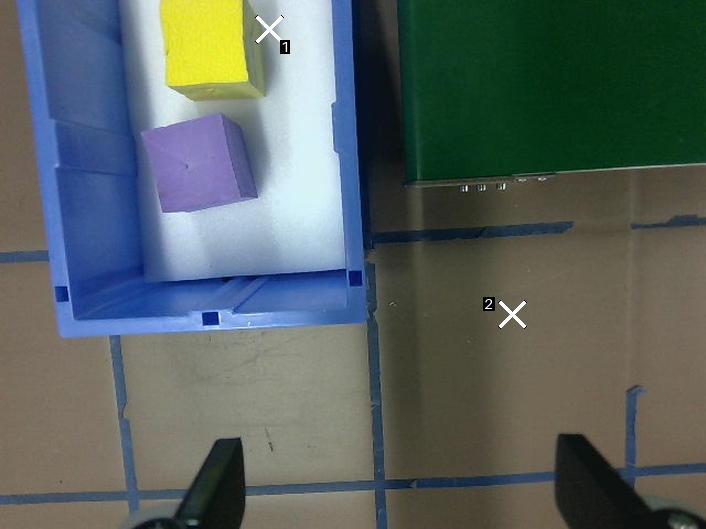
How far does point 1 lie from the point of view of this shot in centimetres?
Around 40.8 centimeters.

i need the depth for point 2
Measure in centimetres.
Around 47.3 centimeters.

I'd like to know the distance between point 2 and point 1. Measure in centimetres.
Around 32.4 centimeters.

